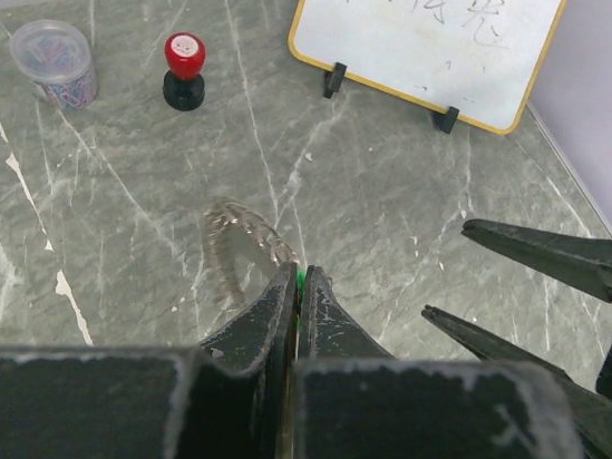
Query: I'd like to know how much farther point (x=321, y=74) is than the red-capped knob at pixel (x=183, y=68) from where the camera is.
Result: 11.8 centimeters.
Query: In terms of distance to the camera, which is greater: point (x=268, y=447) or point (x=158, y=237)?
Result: Point (x=158, y=237).
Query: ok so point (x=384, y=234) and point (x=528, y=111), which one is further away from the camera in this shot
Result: Point (x=528, y=111).
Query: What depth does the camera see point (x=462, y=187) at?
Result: 51.8 centimeters.
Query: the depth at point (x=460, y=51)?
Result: 49.9 centimeters.
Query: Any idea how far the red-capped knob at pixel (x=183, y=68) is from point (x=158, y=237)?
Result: 15.5 centimeters.
